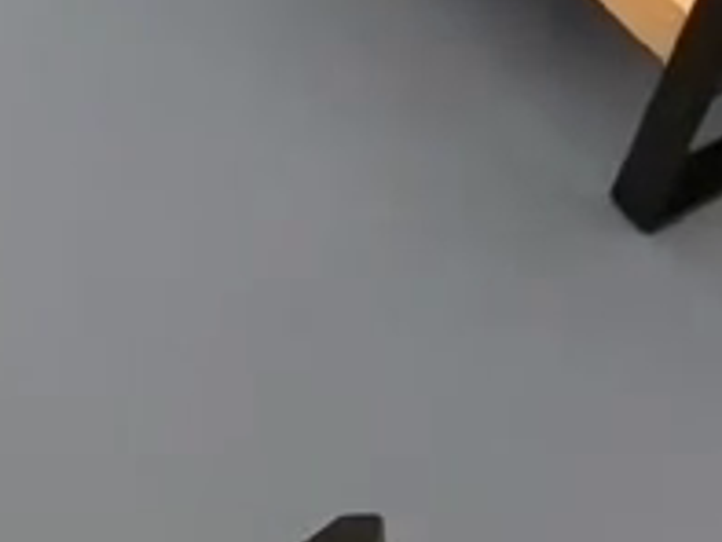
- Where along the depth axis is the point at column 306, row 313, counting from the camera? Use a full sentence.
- The z-distance from the camera to the point at column 306, row 313 is 19.8 cm.
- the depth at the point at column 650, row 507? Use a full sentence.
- The distance from the camera to the point at column 650, row 507 is 18.5 cm.
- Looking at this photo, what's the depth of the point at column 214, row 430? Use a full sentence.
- The depth of the point at column 214, row 430 is 18.3 cm.
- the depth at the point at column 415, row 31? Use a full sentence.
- Measured from the camera, the point at column 415, row 31 is 24.0 cm away.
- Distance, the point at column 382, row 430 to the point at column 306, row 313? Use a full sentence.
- The vector from the point at column 382, row 430 to the point at column 306, row 313 has a length of 2.4 cm.
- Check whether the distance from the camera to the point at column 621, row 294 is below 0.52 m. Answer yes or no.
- Yes.
